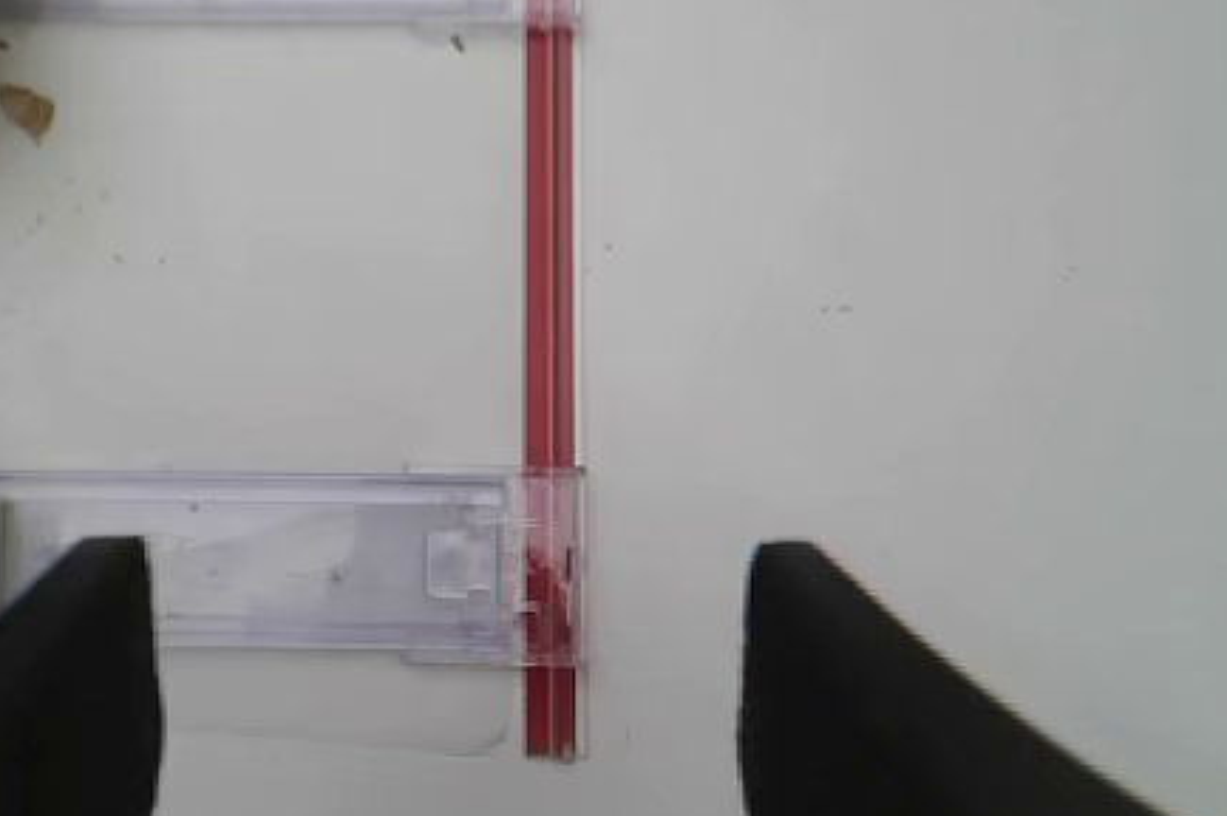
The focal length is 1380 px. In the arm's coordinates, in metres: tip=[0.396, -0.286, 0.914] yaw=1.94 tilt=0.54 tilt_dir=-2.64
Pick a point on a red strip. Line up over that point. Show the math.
Red strip: at (548, 267)
Where the gripper would land: (508, 555)
Offset right in the picture ≈ 0.008 m
Offset up in the picture ≈ 0.059 m
Picture right, in the arm's axes = (cos(yaw), sin(yaw)) = (cos(1.94), sin(1.94)) = (-0.361, 0.933)
Picture up, in the arm's axes = (-sin(yaw), cos(yaw)) = (-0.933, -0.361)
Move = offset right × picture right + offset up × picture up = 0.008 × (-0.361, 0.933) + 0.059 × (-0.933, -0.361) = (-0.058, -0.014) m
Target = tip + move = (0.396, -0.286) + (-0.058, -0.014) = (0.338, -0.300) m
Length of the move = √((-0.058)² + (-0.014)²) = 0.060 m
Lined up before moving (within 0.02 m)? 0.060 ≥ 0.02, so no
